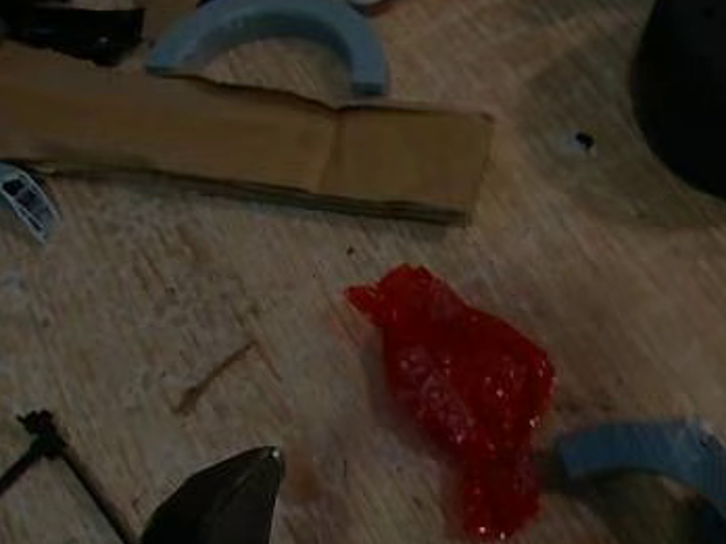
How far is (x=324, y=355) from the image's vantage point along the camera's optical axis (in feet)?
0.654

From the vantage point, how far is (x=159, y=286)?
21.5 cm

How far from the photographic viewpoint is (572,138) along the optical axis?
0.224 meters

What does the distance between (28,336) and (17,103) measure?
6.8cm

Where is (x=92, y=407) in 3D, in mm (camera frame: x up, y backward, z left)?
(-31, -200, 61)

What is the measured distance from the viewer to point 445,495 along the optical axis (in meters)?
0.178

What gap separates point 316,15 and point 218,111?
0.040 metres

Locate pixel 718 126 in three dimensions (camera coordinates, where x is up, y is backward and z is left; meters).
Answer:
(0.034, -0.191, -0.081)

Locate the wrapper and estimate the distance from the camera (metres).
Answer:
[457,386], 0.185 metres

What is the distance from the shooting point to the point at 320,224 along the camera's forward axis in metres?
0.219

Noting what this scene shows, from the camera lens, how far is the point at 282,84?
245mm

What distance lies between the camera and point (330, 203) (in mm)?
218

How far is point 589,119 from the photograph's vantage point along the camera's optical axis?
22.6 centimetres

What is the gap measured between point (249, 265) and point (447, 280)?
4.9 cm

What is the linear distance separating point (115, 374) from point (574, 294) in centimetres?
10.9
